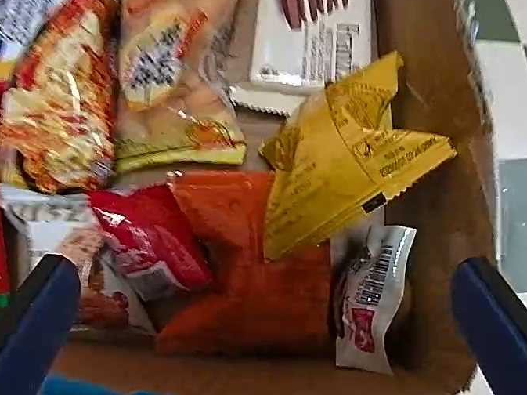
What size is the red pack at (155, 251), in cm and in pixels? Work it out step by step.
Real span ≈ 5.3 cm
Edge pixels: (133, 191), (172, 295)
Span in the image = sqrt((172 - 133)^2 + (295 - 191)^2) = 111 px
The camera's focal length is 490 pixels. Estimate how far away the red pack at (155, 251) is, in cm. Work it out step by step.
Depth = focal length * real span / span in the image = 490 * 5.3 / 111 = 23.4 cm
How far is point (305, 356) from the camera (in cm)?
20.3
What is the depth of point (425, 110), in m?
0.201
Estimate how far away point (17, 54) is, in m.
0.247
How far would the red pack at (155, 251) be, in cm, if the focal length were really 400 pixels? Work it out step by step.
Depth = focal length * real span / span in the image = 400 * 5.3 / 111 = 19.1 cm
